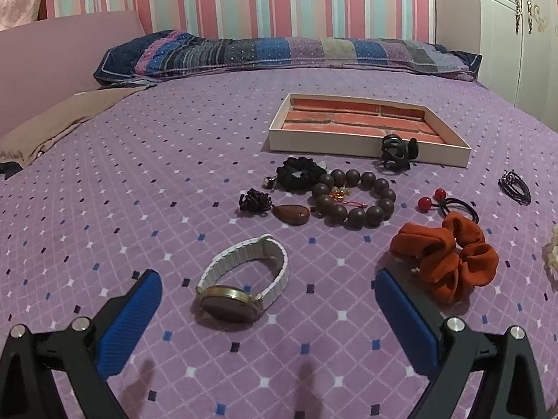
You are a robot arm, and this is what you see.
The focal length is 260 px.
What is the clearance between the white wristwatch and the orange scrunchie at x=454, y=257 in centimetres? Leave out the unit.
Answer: 8.4
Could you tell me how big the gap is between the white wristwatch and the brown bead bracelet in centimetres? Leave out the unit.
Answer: 6.4
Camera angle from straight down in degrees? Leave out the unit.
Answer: 51
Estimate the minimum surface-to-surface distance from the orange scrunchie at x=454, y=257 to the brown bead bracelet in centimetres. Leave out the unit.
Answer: 4.9
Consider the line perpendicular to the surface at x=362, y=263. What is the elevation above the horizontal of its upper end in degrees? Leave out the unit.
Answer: 90
